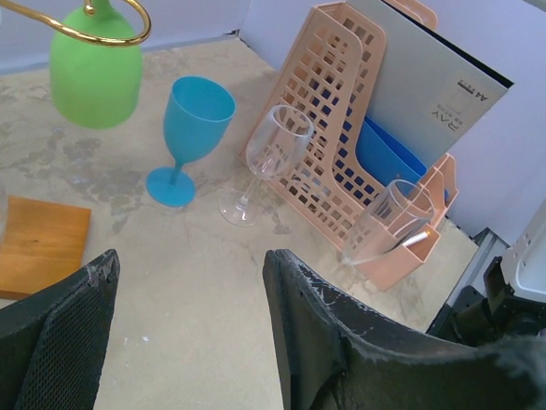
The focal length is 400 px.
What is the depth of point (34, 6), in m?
0.620
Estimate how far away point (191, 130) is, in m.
0.466
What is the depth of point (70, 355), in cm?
10.0
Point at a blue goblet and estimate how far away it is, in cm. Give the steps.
Pixel: (200, 104)
Endpoints: (168, 205), (209, 80)
Span in pixels = sqrt((209 - 168)^2 + (205 - 80)^2) = 132 px
Real span ≈ 18.3 cm
Distance from the camera = focal length * real span / span in pixels = 400 * 18.3 / 132 = 55.5 cm
